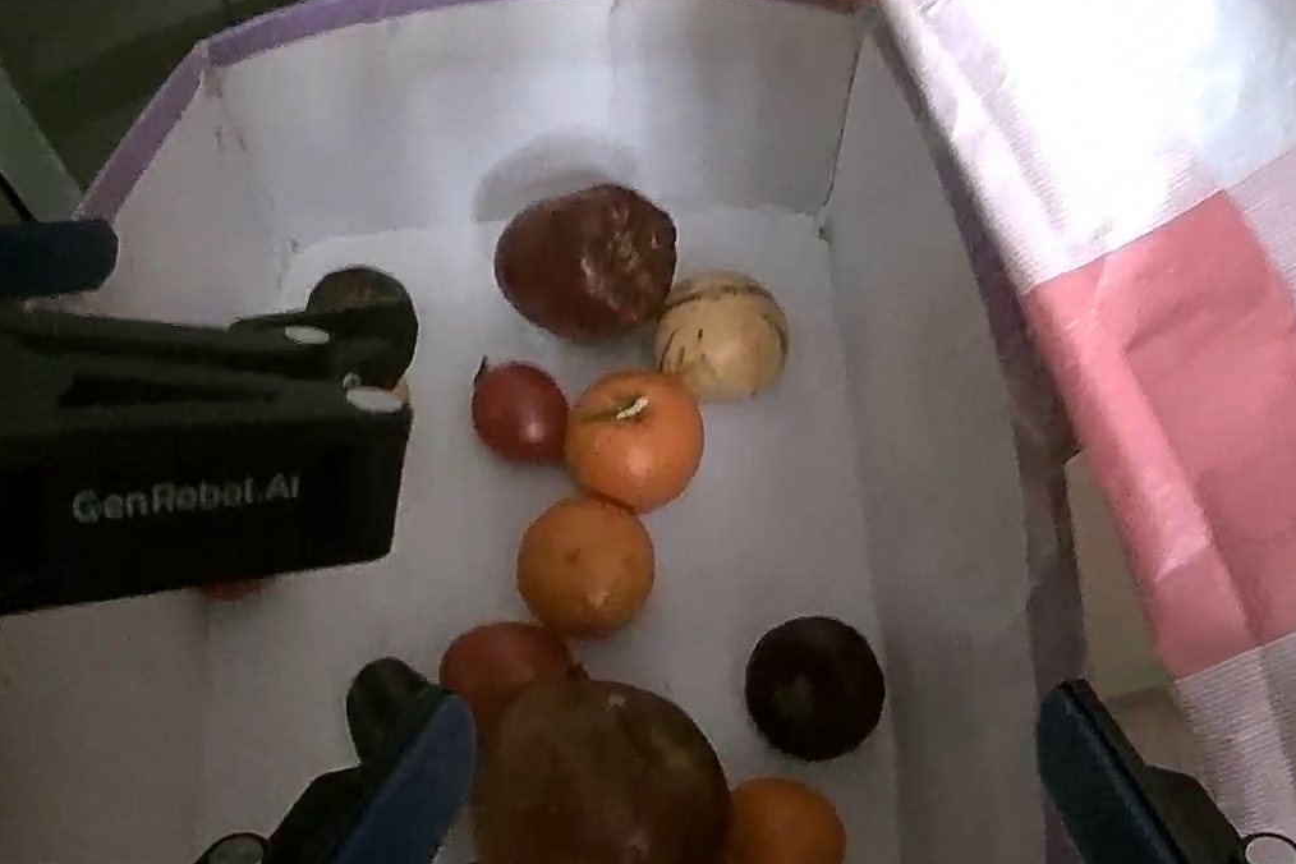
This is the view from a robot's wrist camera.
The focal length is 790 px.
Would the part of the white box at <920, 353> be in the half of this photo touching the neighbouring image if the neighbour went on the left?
no
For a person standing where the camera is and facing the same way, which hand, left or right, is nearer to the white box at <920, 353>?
right
